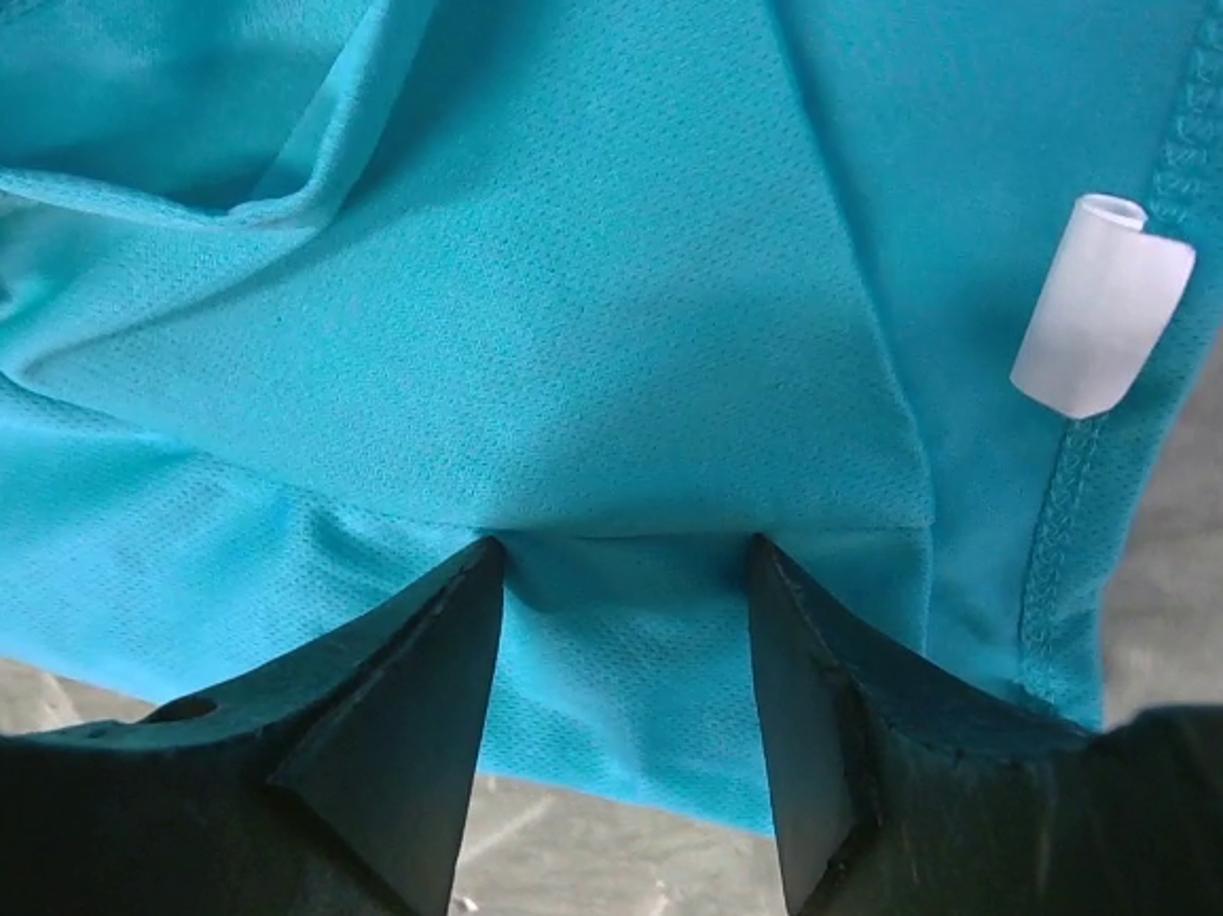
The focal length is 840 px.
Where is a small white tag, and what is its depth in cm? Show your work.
Location: (1116, 282)
Edge pixels: (1063, 414), (1144, 212)
Apparent size = √((1144 − 1063)² + (414 − 212)²) = 218 px
True size ≈ 2.9 cm
Depth = focal length × true size / apparent size = 840 × 2.9 / 218 = 11.2 cm
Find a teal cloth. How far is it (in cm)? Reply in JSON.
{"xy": [618, 263], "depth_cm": 12.3}
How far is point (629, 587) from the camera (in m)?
0.152
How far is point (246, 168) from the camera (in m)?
0.125
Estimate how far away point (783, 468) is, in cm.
13.4
